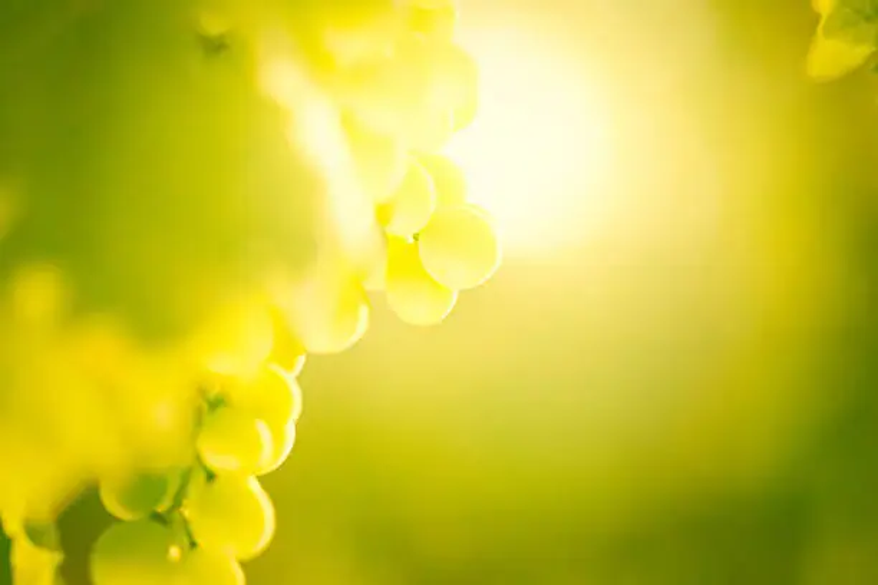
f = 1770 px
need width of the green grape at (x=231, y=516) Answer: 0.016 meters
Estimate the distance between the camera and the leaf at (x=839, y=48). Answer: 0.383 meters
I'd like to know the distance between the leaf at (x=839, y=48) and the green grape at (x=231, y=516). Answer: 0.168 meters
